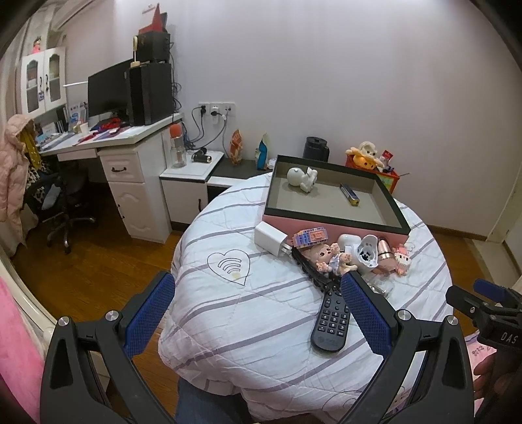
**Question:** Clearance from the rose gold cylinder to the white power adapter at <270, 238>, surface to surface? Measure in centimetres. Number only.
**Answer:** 14.5

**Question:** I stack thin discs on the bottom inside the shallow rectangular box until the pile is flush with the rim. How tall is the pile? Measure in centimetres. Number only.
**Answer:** 5.2

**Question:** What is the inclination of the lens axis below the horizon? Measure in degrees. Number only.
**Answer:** 38

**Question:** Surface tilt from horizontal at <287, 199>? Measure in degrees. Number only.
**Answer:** 1

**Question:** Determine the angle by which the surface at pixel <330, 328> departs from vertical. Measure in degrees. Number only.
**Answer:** 87

